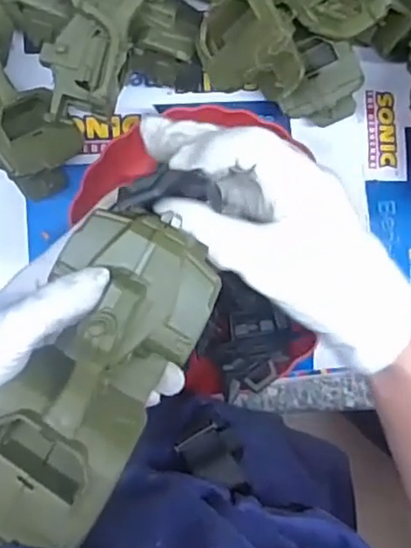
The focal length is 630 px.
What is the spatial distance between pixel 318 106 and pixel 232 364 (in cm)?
23.9

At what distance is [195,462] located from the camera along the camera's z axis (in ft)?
1.289

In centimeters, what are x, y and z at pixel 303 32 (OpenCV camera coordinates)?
(8.3, -20.6, 52.8)

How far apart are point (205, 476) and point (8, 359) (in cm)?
14.4

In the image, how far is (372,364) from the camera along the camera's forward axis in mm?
348

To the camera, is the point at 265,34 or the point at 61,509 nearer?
the point at 61,509

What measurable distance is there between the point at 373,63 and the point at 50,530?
510mm

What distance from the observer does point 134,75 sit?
58.3 cm

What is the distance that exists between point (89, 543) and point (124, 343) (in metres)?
0.106

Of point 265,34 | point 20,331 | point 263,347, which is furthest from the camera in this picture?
point 263,347

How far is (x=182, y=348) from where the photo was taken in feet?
1.005

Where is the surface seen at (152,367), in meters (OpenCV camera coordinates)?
(-0.030, 0.050, 0.356)

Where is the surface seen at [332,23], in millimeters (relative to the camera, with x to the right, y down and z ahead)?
(107, -213, 526)

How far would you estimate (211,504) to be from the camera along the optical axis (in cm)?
35.7

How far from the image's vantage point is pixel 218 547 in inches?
12.42

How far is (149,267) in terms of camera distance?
0.304 meters

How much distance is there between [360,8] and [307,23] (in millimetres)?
59

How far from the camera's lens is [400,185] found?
640mm

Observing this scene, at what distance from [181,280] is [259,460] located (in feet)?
0.647

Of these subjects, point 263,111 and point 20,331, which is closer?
point 20,331

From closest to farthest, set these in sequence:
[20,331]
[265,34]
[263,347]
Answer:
[20,331], [265,34], [263,347]

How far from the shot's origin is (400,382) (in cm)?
35.9

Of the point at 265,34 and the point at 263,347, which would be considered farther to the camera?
the point at 263,347
